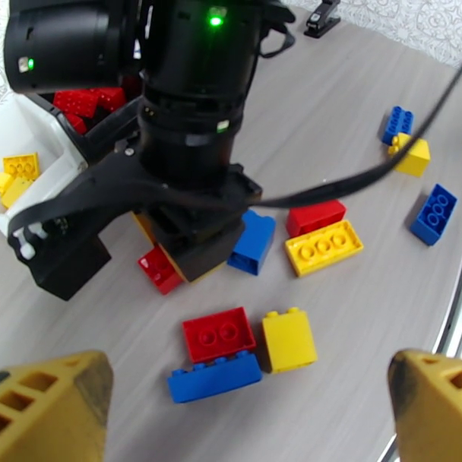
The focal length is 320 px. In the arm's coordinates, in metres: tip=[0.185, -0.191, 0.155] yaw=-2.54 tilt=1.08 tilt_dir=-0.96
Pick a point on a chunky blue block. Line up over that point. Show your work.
Chunky blue block: at (225, 376)
Going straight down, the gripper lands at: (250, 395)
Offset right in the image: about -0.017 m
Offset up in the image: about 0.012 m
Image right, in the arm's axes = (cos(yaw), sin(yaw)) = (cos(-2.54), sin(-2.54)) = (-0.824, -0.566)
Image up, in the arm's axes = (-sin(yaw), cos(yaw)) = (0.566, -0.824)
Move = offset right * image right + offset up * image up = -0.017 * (-0.824, -0.566) + 0.012 * (0.566, -0.824) = (0.021, 0.000) m
Target = tip + move = (0.185, -0.191) + (0.021, 0.000) = (0.206, -0.191) m
Length of the move = sqrt(0.021^2 + 0.000^2) = 0.021 m
Lined up before moving (within 0.02 m)? 0.021 >= 0.02, so no
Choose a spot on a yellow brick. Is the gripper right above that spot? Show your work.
Yellow brick: at (289, 336)
Going straight down, the gripper lands at: (250, 395)
Offset right in the image: about 0.026 m
Offset up in the image: about 0.040 m
Image right, in the arm's axes = (cos(yaw), sin(yaw)) = (cos(-2.54), sin(-2.54)) = (-0.824, -0.566)
Image up, in the arm's axes = (-sin(yaw), cos(yaw)) = (0.566, -0.824)
Move = offset right * image right + offset up * image up = 0.026 * (-0.824, -0.566) + 0.040 * (0.566, -0.824) = (0.001, -0.048) m
Target = tip + move = (0.185, -0.191) + (0.001, -0.048) = (0.186, -0.239) m
Length of the move = sqrt(0.001^2 + (-0.048)^2) = 0.048 m
Lined up (within 0.02 m)? 0.048 >= 0.02, so no
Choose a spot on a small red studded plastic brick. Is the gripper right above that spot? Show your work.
Small red studded plastic brick: at (221, 334)
Going straight down, the gripper lands at: (250, 395)
Offset right in the image: about -0.021 m
Offset up in the image: about 0.045 m
Image right, in the arm's axes = (cos(yaw), sin(yaw)) = (cos(-2.54), sin(-2.54)) = (-0.824, -0.566)
Image up, in the arm's axes = (-sin(yaw), cos(yaw)) = (0.566, -0.824)
Move = offset right * image right + offset up * image up = -0.021 * (-0.824, -0.566) + 0.045 * (0.566, -0.824) = (0.043, -0.025) m
Target = tip + move = (0.185, -0.191) + (0.043, -0.025) = (0.228, -0.216) m
Length of the move = sqrt(0.043^2 + (-0.025)^2) = 0.050 m
Lined up (within 0.02 m)? 0.050 >= 0.02, so no
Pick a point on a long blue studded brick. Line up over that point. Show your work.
Long blue studded brick: at (400, 121)
Going straight down, the gripper lands at: (250, 395)
Offset right in the image: about 0.194 m
Offset up in the image: about 0.289 m
Image right, in the arm's axes = (cos(yaw), sin(yaw)) = (cos(-2.54), sin(-2.54)) = (-0.824, -0.566)
Image up, in the arm's axes = (-sin(yaw), cos(yaw)) = (0.566, -0.824)
Move = offset right * image right + offset up * image up = 0.194 * (-0.824, -0.566) + 0.289 * (0.566, -0.824) = (0.004, -0.348) m
Target = tip + move = (0.185, -0.191) + (0.004, -0.348) = (0.189, -0.539) m
Length of the move = sqrt(0.004^2 + (-0.348)^2) = 0.348 m
Lined up before moving (within 0.02 m)? 0.348 >= 0.02, so no
